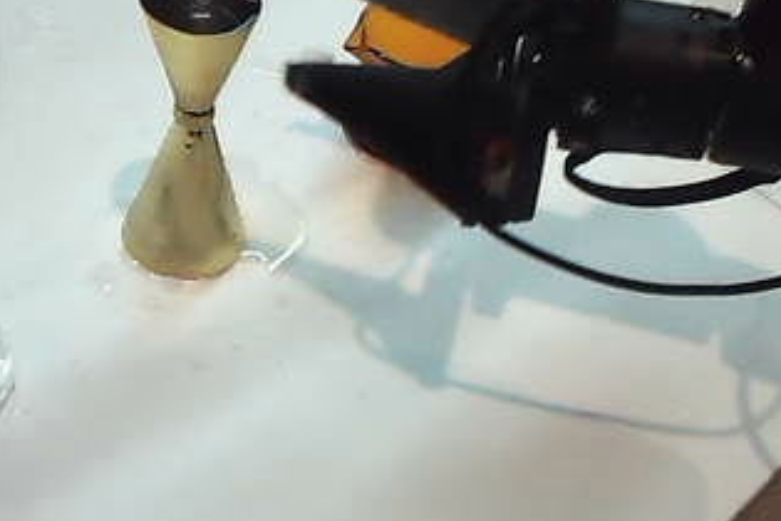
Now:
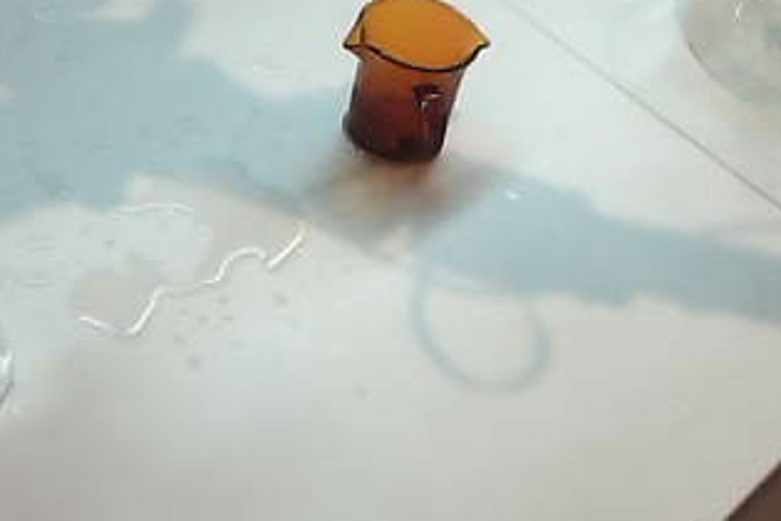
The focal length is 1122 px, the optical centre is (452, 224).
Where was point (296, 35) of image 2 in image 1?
[296, 37]
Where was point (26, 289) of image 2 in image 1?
[26, 291]
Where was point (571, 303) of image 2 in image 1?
[572, 305]
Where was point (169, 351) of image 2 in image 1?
[170, 353]
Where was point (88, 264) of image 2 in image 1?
[88, 266]
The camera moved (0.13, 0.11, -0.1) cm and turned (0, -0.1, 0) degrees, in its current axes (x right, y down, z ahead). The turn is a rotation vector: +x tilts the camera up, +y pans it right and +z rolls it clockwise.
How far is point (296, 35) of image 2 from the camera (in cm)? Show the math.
Match in image 1: (296, 37)
Lens distortion: small
Without the rotation = (296, 37) rotated by (0, 0.1, 0) degrees = (298, 37)
Disparity in x = 298 - 296 = 2 px, too small to triangulate
Depth: about 60.0 cm
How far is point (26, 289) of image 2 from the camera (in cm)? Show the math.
Match in image 1: (26, 291)
Lens distortion: small
Without the rotation = (26, 291) rotated by (0, 0.1, 0) degrees = (28, 291)
Disparity in x = 28 - 26 = 2 px, too small to triangulate
Depth: about 44.6 cm
